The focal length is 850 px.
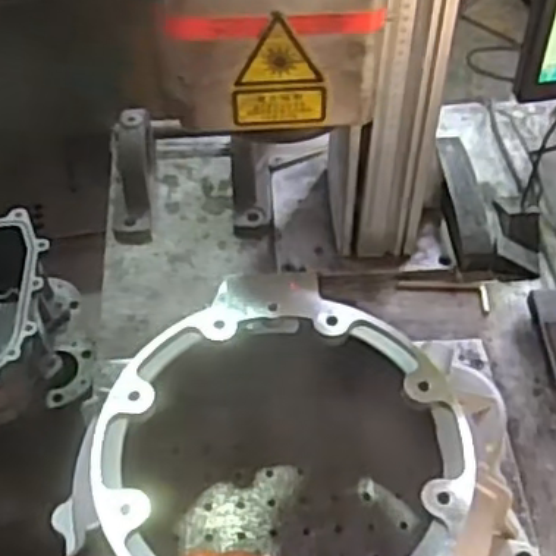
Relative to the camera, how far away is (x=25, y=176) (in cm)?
187.7

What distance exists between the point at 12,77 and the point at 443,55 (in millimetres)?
1308

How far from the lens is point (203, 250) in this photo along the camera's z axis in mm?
844

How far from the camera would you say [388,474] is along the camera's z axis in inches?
26.78

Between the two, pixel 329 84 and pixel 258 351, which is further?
pixel 258 351

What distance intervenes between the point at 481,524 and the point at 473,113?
1.794ft

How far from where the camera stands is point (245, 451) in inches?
27.36

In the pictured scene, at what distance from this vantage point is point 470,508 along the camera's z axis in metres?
0.530

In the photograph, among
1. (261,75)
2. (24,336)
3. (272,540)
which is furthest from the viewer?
(24,336)

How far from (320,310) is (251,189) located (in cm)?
25.6

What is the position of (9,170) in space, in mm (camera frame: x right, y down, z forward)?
(-583, -232, 1828)

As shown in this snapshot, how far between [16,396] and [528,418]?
64.9 cm

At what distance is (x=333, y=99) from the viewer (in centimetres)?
40.8

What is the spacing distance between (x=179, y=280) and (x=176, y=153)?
0.594ft

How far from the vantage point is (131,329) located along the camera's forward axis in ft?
2.581

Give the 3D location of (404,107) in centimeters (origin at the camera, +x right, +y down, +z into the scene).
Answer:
(10.0, -13.6, 68.1)

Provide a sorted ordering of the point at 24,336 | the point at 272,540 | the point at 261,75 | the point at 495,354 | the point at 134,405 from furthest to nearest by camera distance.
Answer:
the point at 24,336 > the point at 495,354 > the point at 272,540 > the point at 134,405 > the point at 261,75

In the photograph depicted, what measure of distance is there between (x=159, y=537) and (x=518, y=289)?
0.404 metres

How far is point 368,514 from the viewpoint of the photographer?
659mm

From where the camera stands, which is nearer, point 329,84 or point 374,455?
point 329,84

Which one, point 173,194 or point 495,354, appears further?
point 173,194

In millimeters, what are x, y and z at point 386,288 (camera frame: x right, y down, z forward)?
(103, 10, 807)

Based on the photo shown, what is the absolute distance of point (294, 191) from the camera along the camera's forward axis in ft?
2.874
